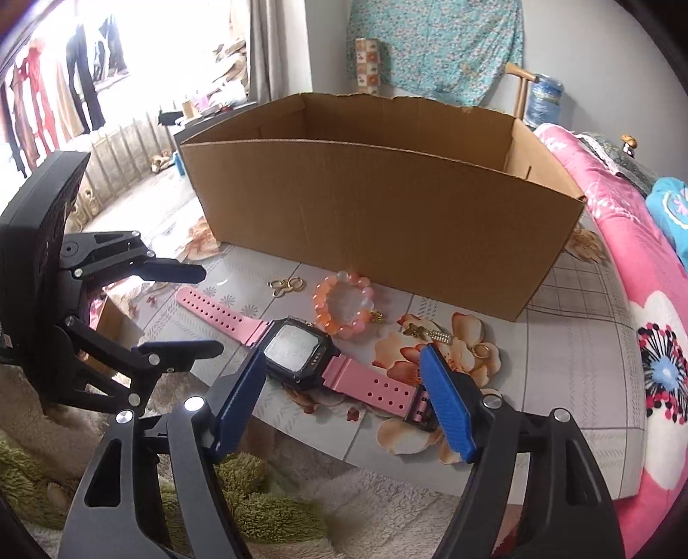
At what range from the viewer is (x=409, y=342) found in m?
0.174

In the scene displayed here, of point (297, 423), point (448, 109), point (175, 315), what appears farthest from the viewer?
point (448, 109)

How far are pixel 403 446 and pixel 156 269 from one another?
20.3 centimetres

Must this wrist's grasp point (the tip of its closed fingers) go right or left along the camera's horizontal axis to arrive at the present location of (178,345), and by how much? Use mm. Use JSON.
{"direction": "left", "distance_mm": 98}

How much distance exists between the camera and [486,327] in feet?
0.576

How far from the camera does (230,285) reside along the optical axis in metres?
0.219

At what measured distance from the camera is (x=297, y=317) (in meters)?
0.189

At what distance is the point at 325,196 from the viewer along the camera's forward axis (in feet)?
0.529

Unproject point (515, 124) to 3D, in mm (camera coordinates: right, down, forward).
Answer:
(205, -187, 216)

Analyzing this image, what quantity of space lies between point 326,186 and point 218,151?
92 millimetres

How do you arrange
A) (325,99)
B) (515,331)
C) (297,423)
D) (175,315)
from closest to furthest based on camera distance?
(297,423), (515,331), (175,315), (325,99)

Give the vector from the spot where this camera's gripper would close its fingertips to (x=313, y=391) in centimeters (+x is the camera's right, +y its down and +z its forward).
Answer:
(-1.8, 3.0, 2.6)

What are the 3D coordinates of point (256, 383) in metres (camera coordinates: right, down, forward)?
(-0.034, 0.040, 0.098)

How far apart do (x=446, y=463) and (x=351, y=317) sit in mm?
120

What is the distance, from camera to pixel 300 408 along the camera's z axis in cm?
14.8

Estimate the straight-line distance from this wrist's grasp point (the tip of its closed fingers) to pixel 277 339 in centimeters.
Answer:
5.4

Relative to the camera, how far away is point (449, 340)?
0.171 meters

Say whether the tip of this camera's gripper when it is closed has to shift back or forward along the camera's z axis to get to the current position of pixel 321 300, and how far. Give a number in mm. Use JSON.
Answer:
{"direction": "forward", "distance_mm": 67}

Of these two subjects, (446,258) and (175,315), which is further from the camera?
(175,315)

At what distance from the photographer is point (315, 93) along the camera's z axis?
0.297 metres

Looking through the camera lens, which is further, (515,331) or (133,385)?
(515,331)

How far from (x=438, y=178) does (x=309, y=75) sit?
73.65 inches

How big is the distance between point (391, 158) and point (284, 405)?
15.5 cm

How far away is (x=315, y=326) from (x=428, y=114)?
0.284 m

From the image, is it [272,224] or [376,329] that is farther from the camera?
[272,224]

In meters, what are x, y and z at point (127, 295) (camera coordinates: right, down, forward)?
(-0.228, 0.011, 0.214)

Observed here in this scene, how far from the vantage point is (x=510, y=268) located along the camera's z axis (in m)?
0.142
